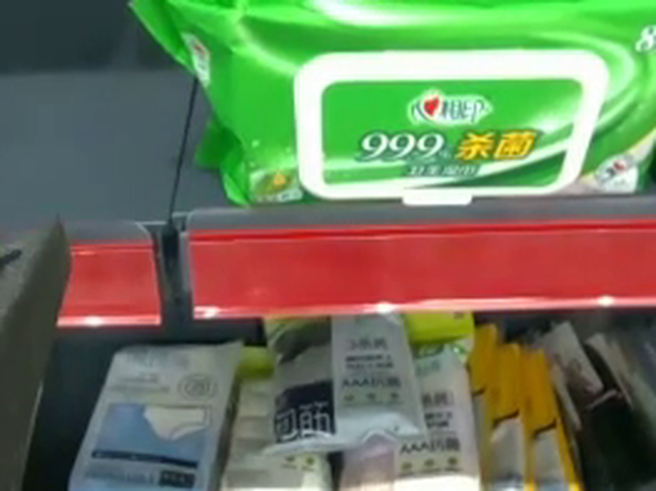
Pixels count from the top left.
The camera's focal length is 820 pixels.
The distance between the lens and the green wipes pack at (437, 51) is 314 mm.
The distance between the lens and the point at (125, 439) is 710 mm.
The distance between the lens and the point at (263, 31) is 304 mm.
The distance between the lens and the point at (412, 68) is 315 mm.
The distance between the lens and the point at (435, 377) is 753 mm.
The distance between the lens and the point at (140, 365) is 774 mm.
